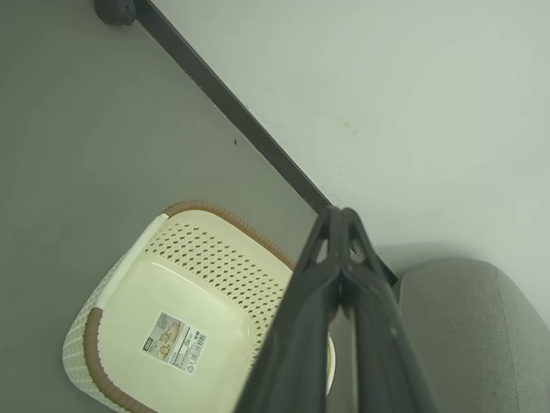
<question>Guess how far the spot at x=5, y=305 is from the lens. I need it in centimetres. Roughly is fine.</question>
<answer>~40 cm</answer>
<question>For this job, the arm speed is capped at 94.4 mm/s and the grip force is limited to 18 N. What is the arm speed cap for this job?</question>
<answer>The arm speed is capped at 94.4 mm/s.</answer>
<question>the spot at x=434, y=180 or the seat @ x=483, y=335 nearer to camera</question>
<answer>the seat @ x=483, y=335</answer>
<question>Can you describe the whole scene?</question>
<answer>A cream basket with brown-trimmed handles and a label inside sits on a gray floor, with a dark gripper in front of it. A pale wall with a dark baseboard runs diagonally behind it. A rounded gray upholstered object is at the lower right, and a small dark object is at the top left.</answer>
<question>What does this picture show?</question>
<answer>A dark gripper is held above a cream plastic basket on a gray floor, beside a pale wall and a gray fabric-covered piece of furniture.</answer>
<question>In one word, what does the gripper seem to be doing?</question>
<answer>Reaching</answer>
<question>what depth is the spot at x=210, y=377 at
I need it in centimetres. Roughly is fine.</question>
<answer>~52 cm</answer>
